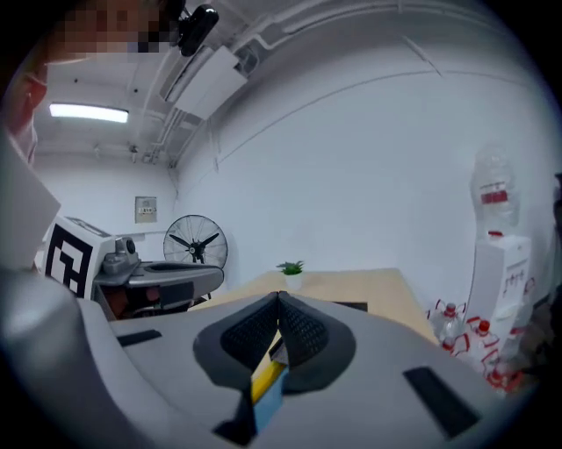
depth of the spot at (x=184, y=202)
(A) 865.8 inches
(B) 407.9 inches
(C) 192.2 inches
(D) 90.6 inches
-> (D)
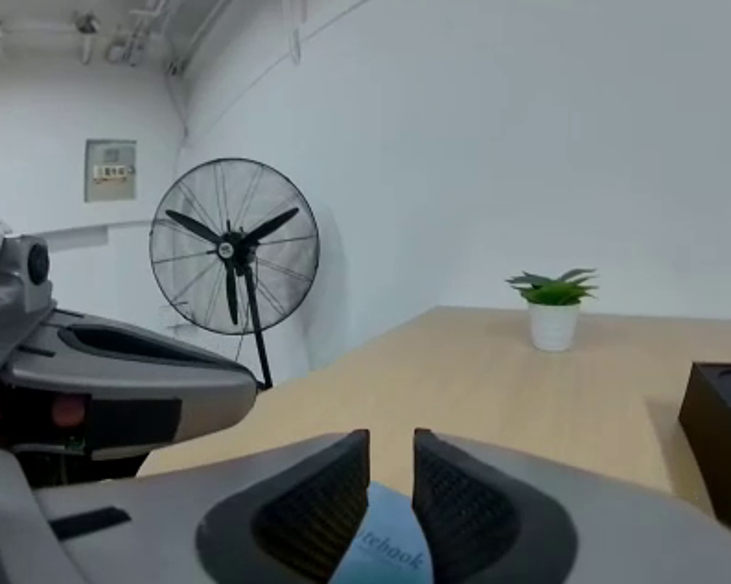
depth of the spot at (x=321, y=140)
(A) 31.3 inches
(B) 46.5 inches
(C) 102.8 inches
(D) 69.2 inches
-> (B)
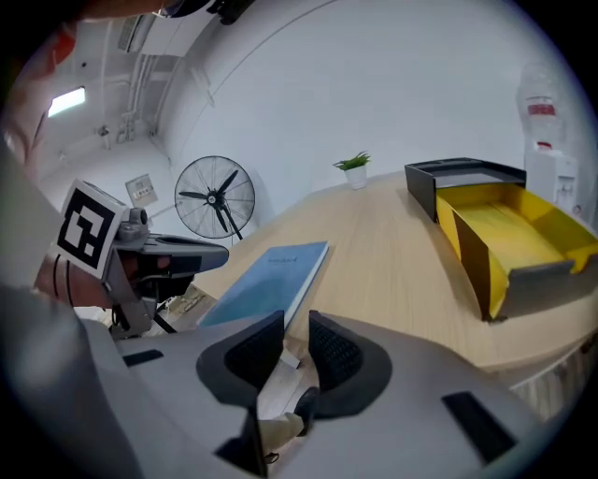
depth of the spot at (x=374, y=243)
(A) 1.3 inches
(B) 4.5 inches
(C) 2.4 inches
(D) 8.2 inches
-> (D)
